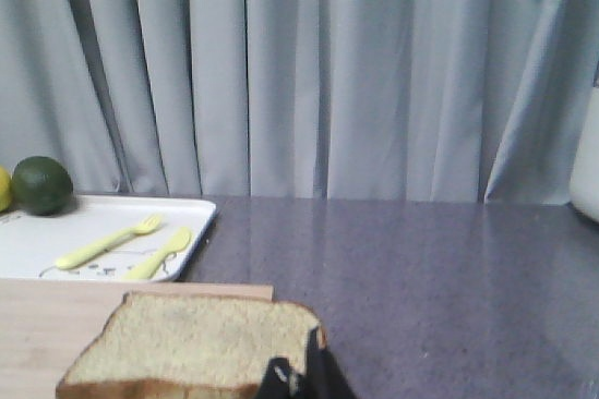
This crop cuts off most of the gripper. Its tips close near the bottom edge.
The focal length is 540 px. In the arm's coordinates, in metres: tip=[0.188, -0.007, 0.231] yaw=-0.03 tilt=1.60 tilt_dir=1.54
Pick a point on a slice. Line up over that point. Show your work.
Slice: at (190, 357)
Where the gripper would land: below the picture
Gap right in the picture ≈ -0.067 m
Gap up in the picture ≈ 0.178 m
Picture right, in the arm's axes = (cos(yaw), sin(yaw)) = (cos(-0.03), sin(-0.03)) = (1.000, -0.030)
Picture up, in the arm's axes = (-sin(yaw), cos(yaw)) = (0.030, 1.000)
Move = gap right * picture right + gap up * picture up = -0.067 * (1.000, -0.030) + 0.178 * (0.030, 1.000) = (-0.062, 0.180) m
Target = tip + move = (0.188, -0.007) + (-0.062, 0.180) = (0.126, 0.173) m
Distance to move = sqrt((-0.062)^2 + 0.180^2) = 0.190 m
Lined up to begin with (within 0.02 m)? 0.190 >= 0.02, so no
